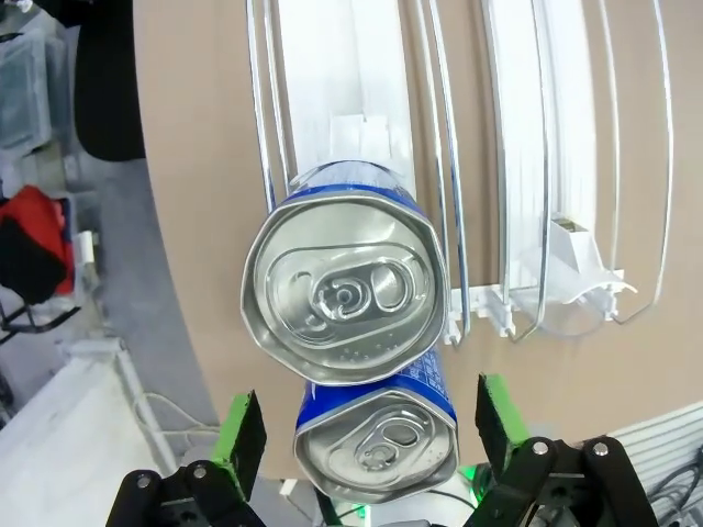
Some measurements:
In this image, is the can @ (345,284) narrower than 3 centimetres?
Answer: No
